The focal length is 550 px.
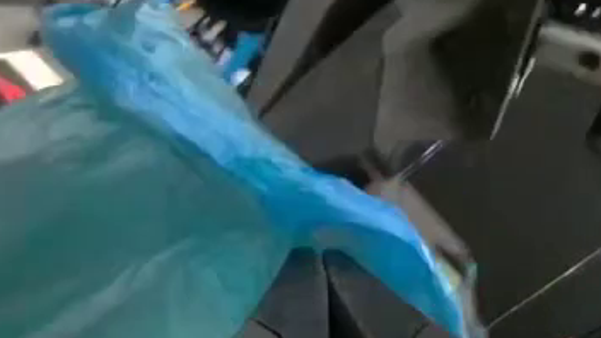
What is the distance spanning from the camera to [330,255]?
100 mm

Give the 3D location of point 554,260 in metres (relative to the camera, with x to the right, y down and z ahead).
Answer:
(1.122, 0.406, 2.489)

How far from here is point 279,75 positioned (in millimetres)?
132

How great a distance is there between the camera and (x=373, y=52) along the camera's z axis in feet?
0.437

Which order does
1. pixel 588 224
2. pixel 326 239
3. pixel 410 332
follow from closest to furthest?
pixel 410 332, pixel 326 239, pixel 588 224

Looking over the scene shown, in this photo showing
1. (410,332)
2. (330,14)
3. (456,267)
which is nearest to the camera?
(410,332)

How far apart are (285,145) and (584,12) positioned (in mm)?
91

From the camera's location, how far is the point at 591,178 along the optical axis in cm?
240.0

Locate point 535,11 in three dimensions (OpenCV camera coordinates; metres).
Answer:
(0.057, -0.038, 0.137)

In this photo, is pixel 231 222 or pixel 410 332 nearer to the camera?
pixel 410 332

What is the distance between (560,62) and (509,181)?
2.449 m

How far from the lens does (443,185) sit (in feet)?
8.201

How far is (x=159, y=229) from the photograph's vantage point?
129 millimetres

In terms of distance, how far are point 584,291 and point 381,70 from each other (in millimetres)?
2758

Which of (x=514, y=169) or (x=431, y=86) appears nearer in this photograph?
(x=431, y=86)

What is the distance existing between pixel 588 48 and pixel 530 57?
0.56 inches

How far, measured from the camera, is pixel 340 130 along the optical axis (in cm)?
13.3

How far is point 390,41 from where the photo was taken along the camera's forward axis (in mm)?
135

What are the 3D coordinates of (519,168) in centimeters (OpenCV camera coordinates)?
(94.7, -0.3, 243.4)

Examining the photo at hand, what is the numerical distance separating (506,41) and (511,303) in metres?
2.666

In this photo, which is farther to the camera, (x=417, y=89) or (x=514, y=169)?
(x=514, y=169)

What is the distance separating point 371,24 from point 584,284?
2742 millimetres

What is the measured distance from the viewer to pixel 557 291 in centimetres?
253.8
